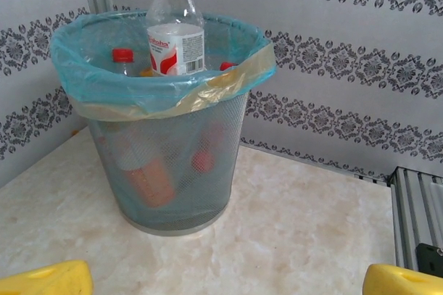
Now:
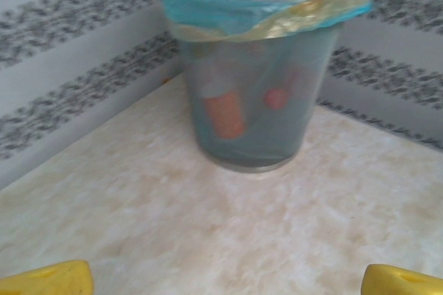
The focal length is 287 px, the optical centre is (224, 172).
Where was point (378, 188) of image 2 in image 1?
[294, 215]
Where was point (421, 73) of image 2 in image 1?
[312, 107]
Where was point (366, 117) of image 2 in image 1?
[276, 147]
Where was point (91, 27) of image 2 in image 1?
out of view
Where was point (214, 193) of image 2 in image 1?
[137, 247]
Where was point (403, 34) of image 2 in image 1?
[292, 76]
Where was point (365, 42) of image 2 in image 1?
[263, 83]
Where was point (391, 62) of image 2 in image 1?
[287, 99]
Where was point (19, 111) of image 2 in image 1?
out of view
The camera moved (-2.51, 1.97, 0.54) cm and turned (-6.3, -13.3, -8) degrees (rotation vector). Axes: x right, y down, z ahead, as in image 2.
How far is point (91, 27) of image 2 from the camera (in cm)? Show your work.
Match in image 1: out of view, so can't triangulate
Depth by eye ≈ 51.5 cm
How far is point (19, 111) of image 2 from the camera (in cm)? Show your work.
Match in image 1: out of view, so can't triangulate
Depth by eye ≈ 47.3 cm
